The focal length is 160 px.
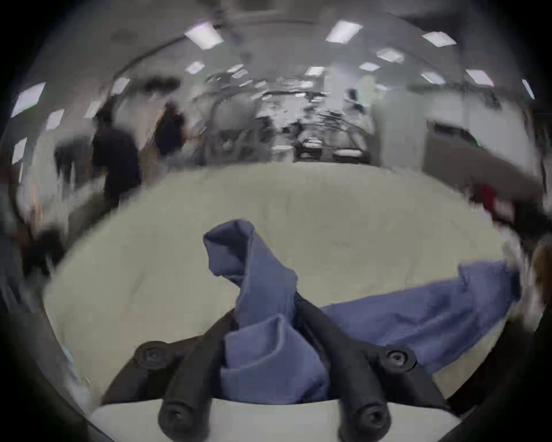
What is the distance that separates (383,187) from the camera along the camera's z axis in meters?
0.56

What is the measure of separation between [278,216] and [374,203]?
30.4cm

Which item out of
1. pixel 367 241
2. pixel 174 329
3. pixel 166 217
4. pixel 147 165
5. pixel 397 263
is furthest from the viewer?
pixel 147 165

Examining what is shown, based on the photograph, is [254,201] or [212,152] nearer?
[254,201]

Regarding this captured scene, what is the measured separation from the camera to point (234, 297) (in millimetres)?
229

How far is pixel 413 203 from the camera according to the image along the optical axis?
17.06 inches

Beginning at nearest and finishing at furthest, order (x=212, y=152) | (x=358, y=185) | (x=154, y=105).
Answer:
1. (x=358, y=185)
2. (x=212, y=152)
3. (x=154, y=105)

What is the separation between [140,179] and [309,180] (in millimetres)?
1272

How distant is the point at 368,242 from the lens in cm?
30.7

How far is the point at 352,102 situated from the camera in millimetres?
2140

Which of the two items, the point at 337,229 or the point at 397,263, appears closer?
the point at 397,263

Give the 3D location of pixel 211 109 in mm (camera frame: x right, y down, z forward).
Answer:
(-441, -762, 892)

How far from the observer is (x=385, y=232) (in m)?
0.33

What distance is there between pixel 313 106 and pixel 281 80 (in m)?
4.28

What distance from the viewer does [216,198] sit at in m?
0.57

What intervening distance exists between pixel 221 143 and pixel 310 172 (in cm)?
73.2

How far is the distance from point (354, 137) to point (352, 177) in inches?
100.22

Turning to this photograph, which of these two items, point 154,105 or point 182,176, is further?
point 154,105

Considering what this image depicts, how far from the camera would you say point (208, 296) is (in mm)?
231

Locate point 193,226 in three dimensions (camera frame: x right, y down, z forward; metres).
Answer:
(-0.232, 0.012, 0.423)

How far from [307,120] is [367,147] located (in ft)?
4.69

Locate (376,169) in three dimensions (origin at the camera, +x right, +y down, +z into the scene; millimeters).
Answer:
(584, -306, 813)

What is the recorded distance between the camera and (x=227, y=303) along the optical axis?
220mm
